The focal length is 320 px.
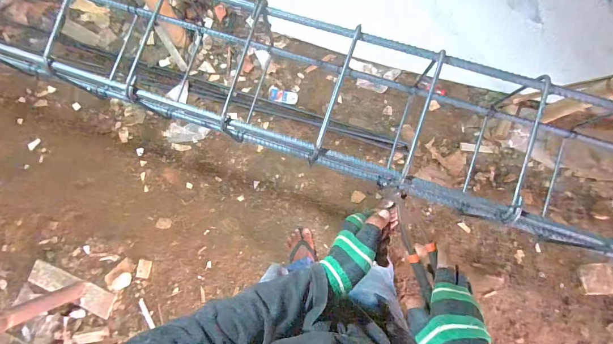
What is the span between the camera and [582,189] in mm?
1316

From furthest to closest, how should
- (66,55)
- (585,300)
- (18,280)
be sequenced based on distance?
(66,55), (18,280), (585,300)

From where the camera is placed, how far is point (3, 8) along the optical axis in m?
1.436

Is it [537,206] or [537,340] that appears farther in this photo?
[537,206]

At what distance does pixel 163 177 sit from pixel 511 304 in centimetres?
154.7

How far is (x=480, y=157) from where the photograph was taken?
138.0cm

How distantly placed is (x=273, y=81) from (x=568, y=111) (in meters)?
1.152

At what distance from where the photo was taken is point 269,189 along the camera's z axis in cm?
134.0

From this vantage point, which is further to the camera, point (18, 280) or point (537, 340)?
point (18, 280)

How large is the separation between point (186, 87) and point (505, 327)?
1697 mm

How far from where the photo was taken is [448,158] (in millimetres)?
1375

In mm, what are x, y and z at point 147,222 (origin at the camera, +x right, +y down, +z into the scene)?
(-678, 216, 1351)

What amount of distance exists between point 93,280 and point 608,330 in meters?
2.090

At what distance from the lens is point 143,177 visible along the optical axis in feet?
4.599

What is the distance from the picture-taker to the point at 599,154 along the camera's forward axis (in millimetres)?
1256

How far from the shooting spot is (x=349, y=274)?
0.419 m

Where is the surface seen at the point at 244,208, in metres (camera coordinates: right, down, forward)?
(-0.267, 0.157, 1.363)

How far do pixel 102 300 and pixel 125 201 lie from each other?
1.375 feet

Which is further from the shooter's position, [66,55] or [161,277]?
[66,55]

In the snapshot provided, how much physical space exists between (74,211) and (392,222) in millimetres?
1411

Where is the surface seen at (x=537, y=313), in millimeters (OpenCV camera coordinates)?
(924, 567, 1264)

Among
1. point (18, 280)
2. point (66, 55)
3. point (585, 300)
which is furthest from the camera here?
point (66, 55)

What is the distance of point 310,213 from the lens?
134.3cm
